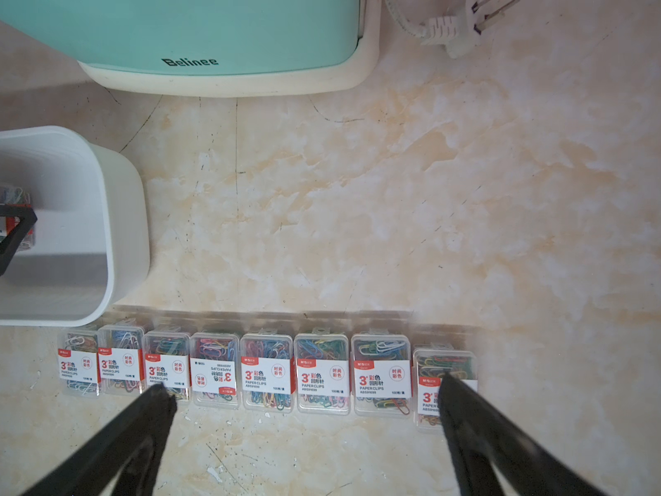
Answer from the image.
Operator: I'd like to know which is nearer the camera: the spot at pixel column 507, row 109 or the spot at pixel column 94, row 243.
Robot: the spot at pixel column 507, row 109
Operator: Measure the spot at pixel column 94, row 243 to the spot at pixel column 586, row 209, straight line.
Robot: 48.0 cm
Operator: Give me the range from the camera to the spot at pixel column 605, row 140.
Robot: 24.5 cm
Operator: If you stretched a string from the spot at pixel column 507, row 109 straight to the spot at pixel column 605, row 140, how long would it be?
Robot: 7.9 cm
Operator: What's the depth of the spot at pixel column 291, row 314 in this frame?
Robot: 28.4 cm
